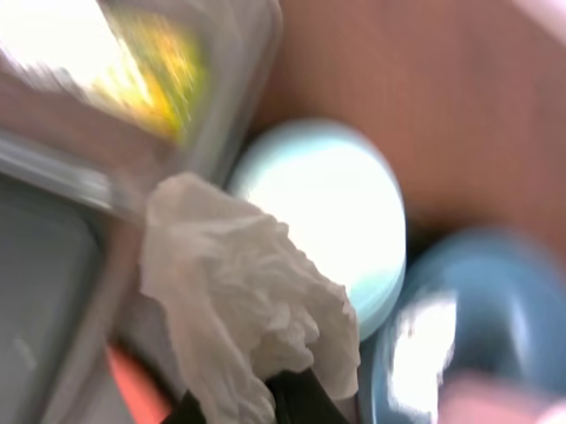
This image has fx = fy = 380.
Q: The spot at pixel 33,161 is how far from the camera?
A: 220mm.
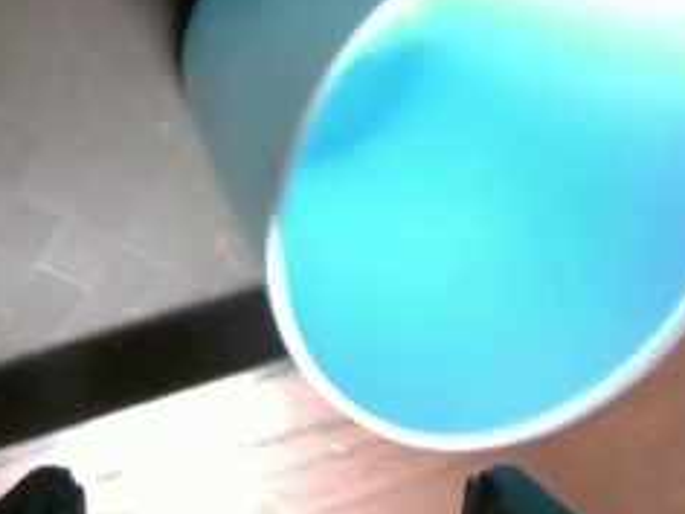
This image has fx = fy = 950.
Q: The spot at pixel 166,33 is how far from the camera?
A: 184mm.
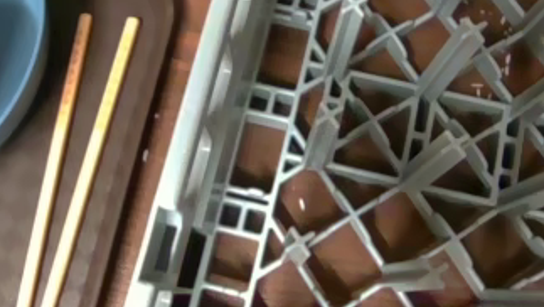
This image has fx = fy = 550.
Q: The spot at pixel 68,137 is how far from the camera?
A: 316mm.
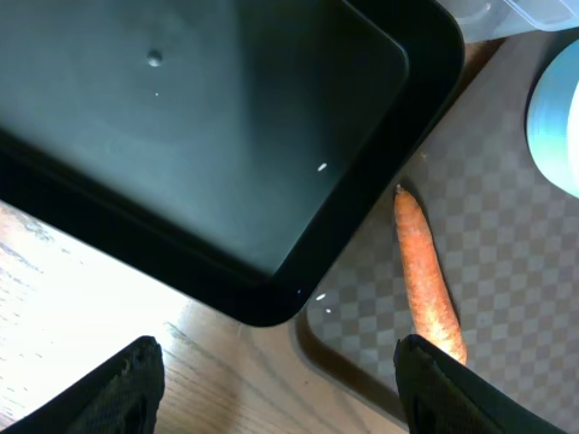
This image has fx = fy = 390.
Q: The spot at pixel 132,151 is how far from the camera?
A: 216mm.
